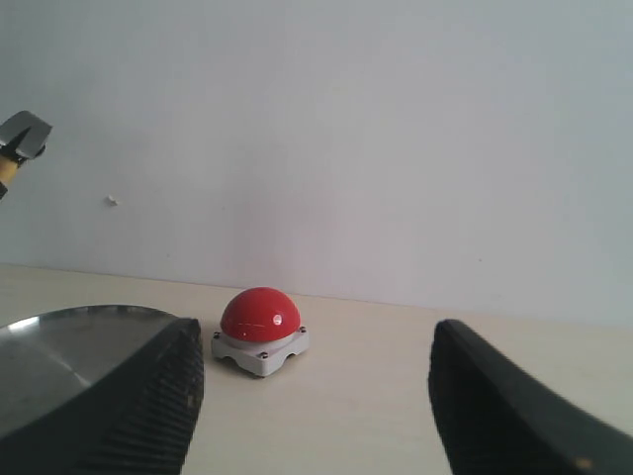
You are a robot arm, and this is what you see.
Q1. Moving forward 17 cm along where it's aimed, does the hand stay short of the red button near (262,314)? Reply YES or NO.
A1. YES

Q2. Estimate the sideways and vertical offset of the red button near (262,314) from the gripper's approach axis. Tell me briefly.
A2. The gripper should go 5.4 cm left and 20.7 cm down.

